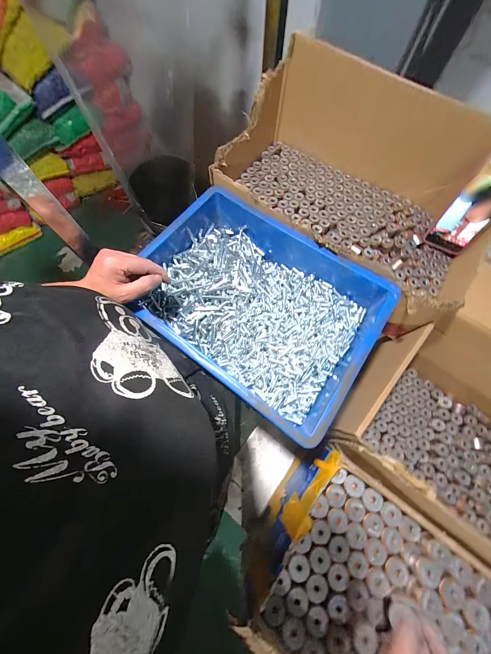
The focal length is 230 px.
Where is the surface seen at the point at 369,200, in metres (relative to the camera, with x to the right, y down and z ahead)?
(0.270, -0.276, 0.514)

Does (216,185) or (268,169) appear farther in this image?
(268,169)

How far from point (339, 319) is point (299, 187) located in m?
0.326

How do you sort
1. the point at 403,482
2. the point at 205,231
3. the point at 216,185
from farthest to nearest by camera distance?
the point at 205,231 > the point at 216,185 > the point at 403,482

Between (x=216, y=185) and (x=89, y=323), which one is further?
(x=216, y=185)

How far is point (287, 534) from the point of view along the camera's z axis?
1.281 feet

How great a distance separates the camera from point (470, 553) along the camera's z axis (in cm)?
37.0

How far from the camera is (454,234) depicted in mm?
461

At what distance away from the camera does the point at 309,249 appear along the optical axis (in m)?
0.431

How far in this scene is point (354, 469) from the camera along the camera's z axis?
0.413m

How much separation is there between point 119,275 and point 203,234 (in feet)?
0.759

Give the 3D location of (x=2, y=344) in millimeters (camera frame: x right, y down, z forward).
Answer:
(-170, 12, 164)

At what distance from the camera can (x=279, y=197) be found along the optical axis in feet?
1.720

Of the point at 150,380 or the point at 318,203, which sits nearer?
the point at 150,380

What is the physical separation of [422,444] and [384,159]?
759 mm

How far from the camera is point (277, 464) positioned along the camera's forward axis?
60.7 centimetres

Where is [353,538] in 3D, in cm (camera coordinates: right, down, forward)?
(18.2, 35.8, 39.6)

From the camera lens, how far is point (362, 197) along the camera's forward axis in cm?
51.8

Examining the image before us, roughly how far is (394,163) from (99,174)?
1.741m

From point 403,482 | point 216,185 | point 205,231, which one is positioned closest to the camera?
point 403,482

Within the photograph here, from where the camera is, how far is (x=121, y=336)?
23.1 cm

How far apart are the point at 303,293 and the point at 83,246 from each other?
1.259 feet

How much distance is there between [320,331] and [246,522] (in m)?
0.489
